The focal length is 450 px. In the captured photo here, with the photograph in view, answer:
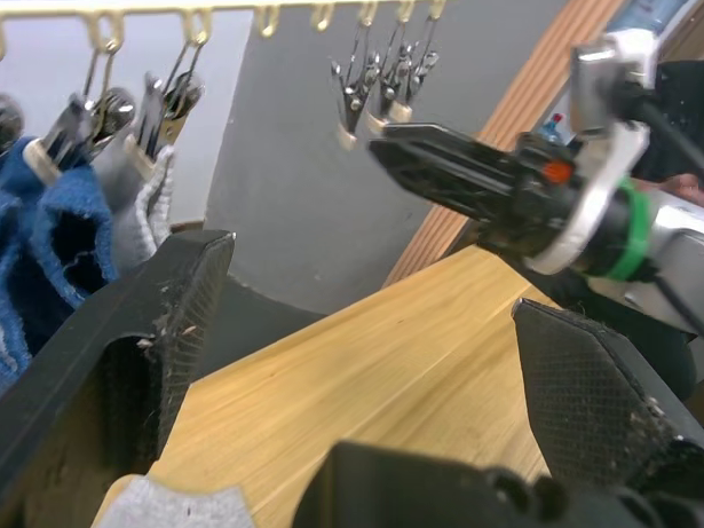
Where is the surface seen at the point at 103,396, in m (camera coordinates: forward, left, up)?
(0.062, 0.035, -0.018)

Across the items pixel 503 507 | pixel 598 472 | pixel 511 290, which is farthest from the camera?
pixel 511 290

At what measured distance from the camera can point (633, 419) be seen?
6.9 cm

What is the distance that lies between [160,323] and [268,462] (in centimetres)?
29.3

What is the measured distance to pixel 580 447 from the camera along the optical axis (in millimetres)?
79

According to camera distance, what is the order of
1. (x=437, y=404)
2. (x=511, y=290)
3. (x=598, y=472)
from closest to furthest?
(x=598, y=472)
(x=437, y=404)
(x=511, y=290)

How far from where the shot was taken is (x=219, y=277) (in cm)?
9.0

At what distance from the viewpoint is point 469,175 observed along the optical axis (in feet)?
0.72

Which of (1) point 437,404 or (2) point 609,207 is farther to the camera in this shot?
(1) point 437,404

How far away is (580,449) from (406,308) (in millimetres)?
401

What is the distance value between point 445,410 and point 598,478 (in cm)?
32.9

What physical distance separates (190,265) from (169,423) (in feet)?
0.09

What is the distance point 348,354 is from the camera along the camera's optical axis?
41.8cm

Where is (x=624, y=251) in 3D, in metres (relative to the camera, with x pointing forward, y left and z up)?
(0.228, -0.139, 0.006)

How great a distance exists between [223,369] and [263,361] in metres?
0.04

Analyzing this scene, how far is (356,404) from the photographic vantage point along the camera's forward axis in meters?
0.38

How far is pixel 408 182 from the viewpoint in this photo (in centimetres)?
23.1

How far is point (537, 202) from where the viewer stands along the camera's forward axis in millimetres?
218

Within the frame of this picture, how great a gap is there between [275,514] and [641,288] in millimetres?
263

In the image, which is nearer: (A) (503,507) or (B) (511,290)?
(A) (503,507)

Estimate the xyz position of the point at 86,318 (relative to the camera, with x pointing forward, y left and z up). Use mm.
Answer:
(64, 38, -8)

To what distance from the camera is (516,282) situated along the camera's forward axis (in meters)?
0.55

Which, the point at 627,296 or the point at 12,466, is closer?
the point at 12,466
